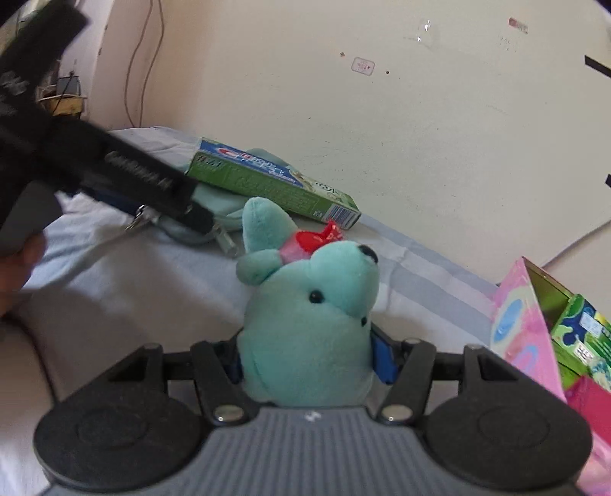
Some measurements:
farther from lens, the point at (x=363, y=63) or the point at (x=249, y=183): the point at (x=363, y=63)
distance camera to the point at (x=299, y=356): 9 cm
camera depth of the point at (x=157, y=350): 8 cm
depth reading for the point at (x=483, y=315): 28 cm
